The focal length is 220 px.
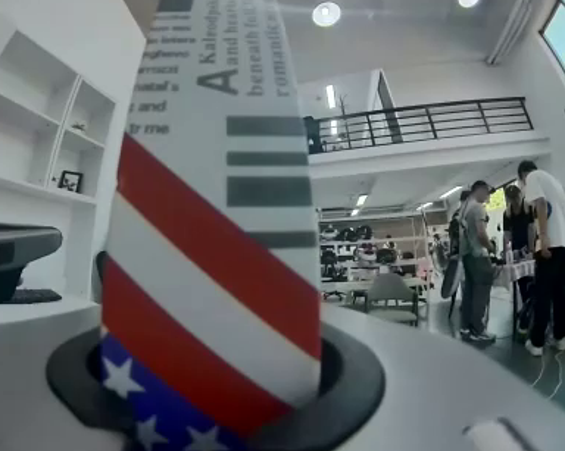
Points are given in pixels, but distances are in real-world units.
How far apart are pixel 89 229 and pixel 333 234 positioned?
3.693 meters

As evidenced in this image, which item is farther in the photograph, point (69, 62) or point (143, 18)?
point (143, 18)

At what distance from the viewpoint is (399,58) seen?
387.8 centimetres

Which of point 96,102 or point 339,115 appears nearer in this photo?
point 96,102

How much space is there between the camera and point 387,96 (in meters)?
3.946

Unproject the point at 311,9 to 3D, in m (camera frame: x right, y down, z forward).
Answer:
(0.842, -4.007, 3.169)

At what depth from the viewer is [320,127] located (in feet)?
14.494

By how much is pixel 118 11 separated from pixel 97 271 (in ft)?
6.735

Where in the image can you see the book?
(215, 182)

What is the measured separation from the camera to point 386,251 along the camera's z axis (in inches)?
151.97

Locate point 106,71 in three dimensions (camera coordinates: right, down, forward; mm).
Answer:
(-1184, -1078, 991)

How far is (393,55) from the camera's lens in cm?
384.6

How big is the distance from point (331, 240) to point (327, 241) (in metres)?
0.084

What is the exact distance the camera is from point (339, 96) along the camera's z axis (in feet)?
14.846

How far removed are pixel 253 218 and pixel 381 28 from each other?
5.451 m

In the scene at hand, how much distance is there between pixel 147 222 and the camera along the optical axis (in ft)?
0.173

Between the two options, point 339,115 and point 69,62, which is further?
point 339,115

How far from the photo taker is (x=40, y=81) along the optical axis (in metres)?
0.543
